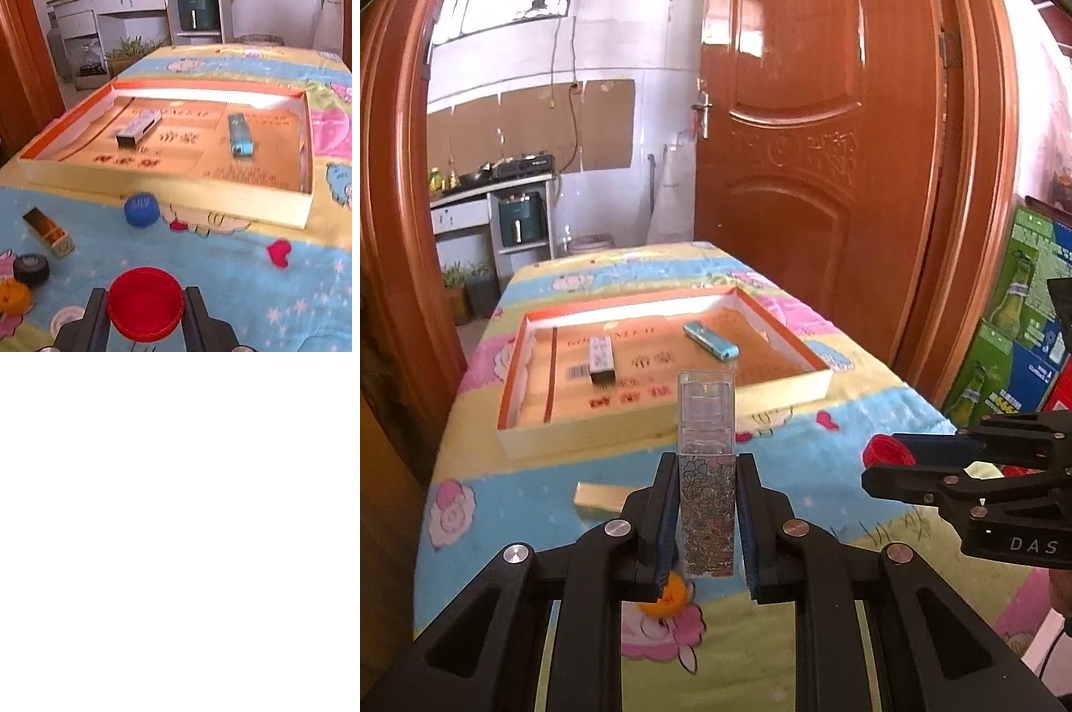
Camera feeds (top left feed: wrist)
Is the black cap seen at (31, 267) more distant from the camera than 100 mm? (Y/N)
Y

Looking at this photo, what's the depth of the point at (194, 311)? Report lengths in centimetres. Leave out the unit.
9.8

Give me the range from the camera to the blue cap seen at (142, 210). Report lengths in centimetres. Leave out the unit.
24.9

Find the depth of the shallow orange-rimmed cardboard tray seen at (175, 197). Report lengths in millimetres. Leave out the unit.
262

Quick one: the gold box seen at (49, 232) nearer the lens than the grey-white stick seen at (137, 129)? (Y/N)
Y

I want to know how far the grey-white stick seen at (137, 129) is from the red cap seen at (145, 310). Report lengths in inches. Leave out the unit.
11.0

